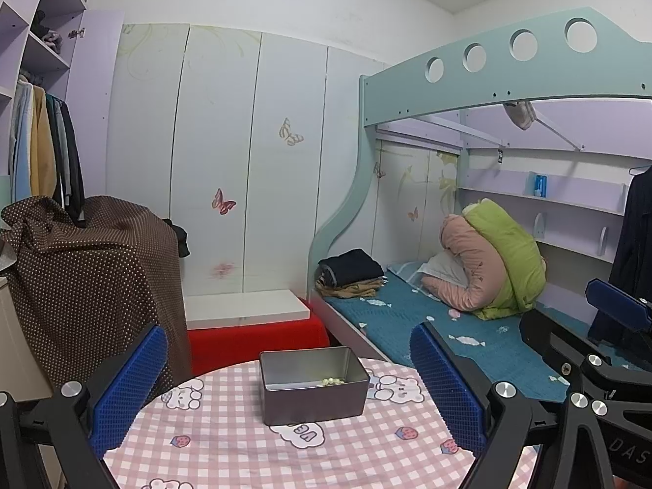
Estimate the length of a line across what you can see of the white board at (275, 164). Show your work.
Real size ≈ 39.5 cm
Edges: (249, 162), (319, 168)
Apparent size = √((319 - 249)² + (168 - 162)²) = 70 px
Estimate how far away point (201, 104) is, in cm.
141.3
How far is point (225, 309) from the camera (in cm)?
144.5
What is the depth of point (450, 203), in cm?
204.6
